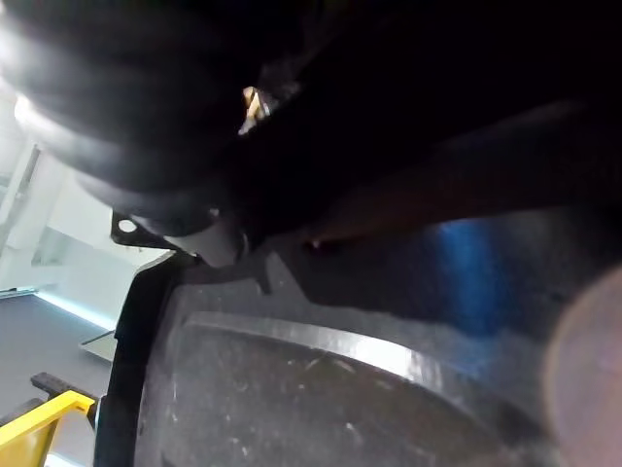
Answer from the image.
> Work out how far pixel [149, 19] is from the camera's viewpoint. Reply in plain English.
Around 104mm.
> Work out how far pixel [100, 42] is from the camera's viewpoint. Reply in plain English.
Around 104mm.
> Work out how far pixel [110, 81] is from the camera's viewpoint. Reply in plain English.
Around 114mm.
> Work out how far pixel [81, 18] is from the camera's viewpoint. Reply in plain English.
Around 98mm.
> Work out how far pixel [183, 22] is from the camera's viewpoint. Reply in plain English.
Around 113mm.
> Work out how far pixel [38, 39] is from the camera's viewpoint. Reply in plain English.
Around 97mm.
